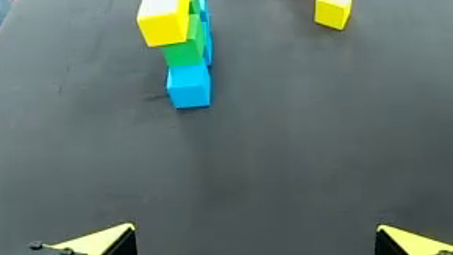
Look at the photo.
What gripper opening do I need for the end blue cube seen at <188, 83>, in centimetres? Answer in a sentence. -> The estimated width of the end blue cube seen at <188, 83> is 3.5cm.
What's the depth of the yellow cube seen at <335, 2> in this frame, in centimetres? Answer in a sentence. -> In camera coordinates, the yellow cube seen at <335, 2> has a depth of 30.2cm.
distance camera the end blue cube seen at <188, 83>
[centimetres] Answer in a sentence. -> In camera coordinates, the end blue cube seen at <188, 83> has a depth of 26.1cm.
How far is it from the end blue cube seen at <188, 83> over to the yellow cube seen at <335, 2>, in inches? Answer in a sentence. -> The end blue cube seen at <188, 83> and the yellow cube seen at <335, 2> are 6.3in apart.
